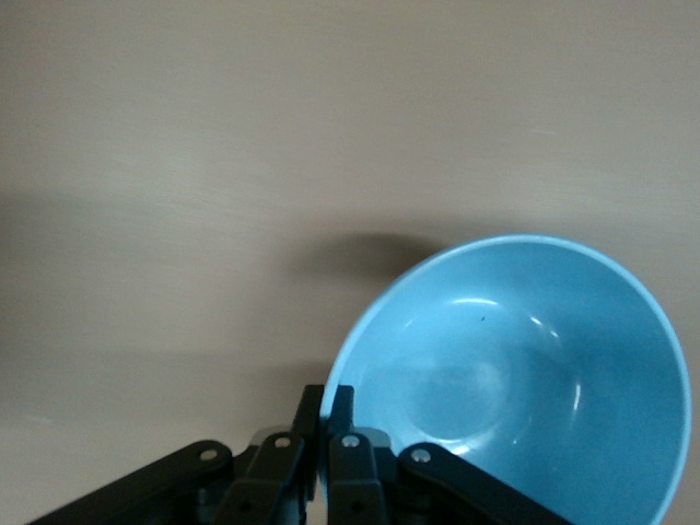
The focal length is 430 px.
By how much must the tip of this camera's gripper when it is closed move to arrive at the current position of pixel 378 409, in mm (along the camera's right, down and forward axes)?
(21, -1, 17)

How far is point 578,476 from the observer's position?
0.172 metres

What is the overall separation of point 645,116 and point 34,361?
30.4cm

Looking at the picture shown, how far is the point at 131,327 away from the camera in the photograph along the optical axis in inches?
7.56

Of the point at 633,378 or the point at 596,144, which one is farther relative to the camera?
the point at 596,144

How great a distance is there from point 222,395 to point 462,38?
7.70 inches

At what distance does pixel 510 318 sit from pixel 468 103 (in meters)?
0.098

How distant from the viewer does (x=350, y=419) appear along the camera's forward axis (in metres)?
0.135

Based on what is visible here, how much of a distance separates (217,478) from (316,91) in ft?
0.506

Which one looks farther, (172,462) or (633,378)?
(633,378)

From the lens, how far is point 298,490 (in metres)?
0.110

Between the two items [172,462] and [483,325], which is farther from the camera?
[483,325]

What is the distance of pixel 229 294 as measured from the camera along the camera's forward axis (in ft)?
0.633

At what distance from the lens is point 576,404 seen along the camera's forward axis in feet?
0.601

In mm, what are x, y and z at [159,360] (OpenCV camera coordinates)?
(-90, 43, 194)

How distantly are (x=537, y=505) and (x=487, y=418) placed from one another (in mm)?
104

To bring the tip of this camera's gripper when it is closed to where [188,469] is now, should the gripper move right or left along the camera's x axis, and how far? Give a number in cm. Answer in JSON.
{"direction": "left", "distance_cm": 3.0}

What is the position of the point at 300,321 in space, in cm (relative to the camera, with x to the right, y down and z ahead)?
(-2.5, 2.5, 19.6)

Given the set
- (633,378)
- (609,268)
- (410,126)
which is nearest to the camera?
(609,268)

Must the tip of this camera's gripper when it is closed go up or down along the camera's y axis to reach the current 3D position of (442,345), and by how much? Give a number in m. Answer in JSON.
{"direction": "up", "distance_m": 0.028}

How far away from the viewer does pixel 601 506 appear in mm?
161

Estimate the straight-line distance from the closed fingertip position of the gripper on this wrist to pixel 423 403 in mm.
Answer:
48

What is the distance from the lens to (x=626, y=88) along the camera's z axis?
19.4 centimetres

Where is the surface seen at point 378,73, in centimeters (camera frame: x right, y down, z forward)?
(1.1, -8.6, 18.7)

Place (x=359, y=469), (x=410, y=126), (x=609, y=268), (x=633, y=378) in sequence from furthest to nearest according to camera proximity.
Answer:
(x=410, y=126) → (x=633, y=378) → (x=609, y=268) → (x=359, y=469)

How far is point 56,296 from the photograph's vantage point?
0.619ft

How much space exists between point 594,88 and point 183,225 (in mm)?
198
